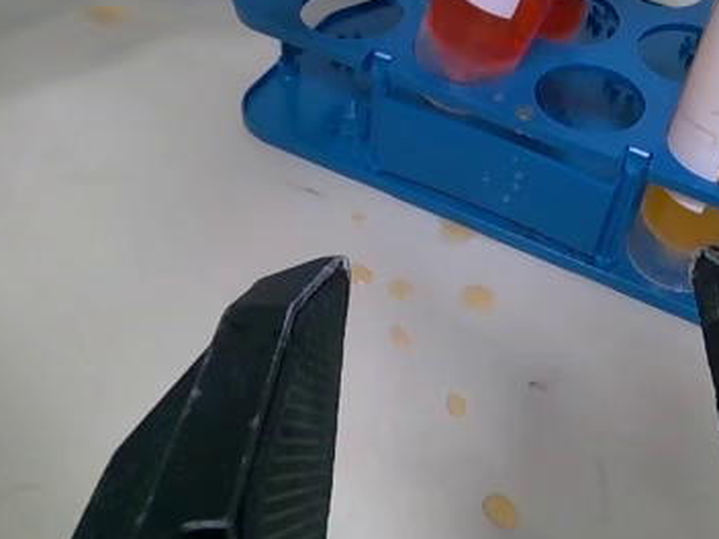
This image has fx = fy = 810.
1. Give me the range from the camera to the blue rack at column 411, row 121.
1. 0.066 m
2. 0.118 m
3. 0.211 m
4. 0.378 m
3.
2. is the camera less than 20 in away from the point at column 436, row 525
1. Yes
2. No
1.
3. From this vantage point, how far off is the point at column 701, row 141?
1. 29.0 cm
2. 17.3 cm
2.
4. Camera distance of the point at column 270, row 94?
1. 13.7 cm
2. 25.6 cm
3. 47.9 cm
2.
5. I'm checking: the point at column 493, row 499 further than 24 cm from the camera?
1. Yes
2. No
2.
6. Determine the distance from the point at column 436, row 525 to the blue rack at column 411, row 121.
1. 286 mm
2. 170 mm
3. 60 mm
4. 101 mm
4.
